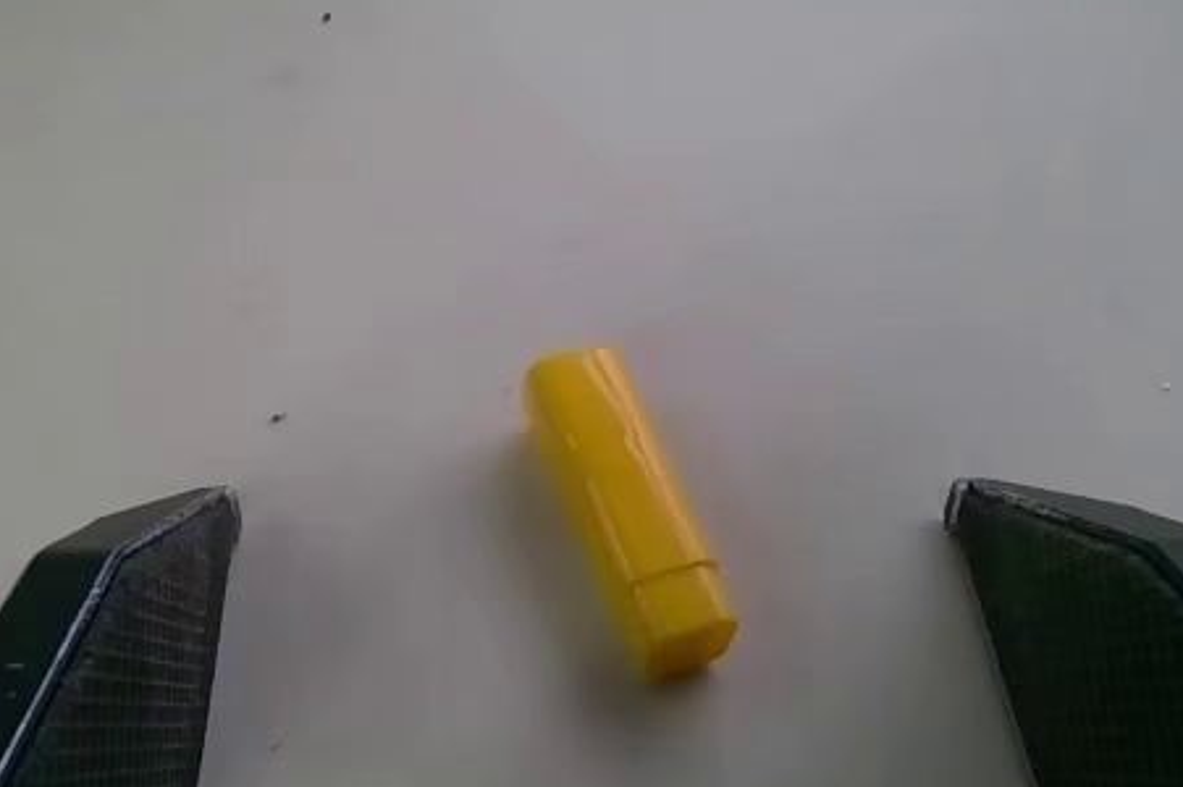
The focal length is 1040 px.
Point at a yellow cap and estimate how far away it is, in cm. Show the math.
Pixel: (657, 567)
Edge pixels: (556, 354), (702, 668)
Size in the image = sqrt((702 - 556)**2 + (668 - 354)**2) = 346 px
Actual size ~ 3.4 cm
Depth = focal length * actual size / size in the image = 1040 * 3.4 / 346 = 10.2 cm
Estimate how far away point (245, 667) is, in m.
0.10
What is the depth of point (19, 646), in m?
0.07
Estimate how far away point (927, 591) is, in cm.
10.3
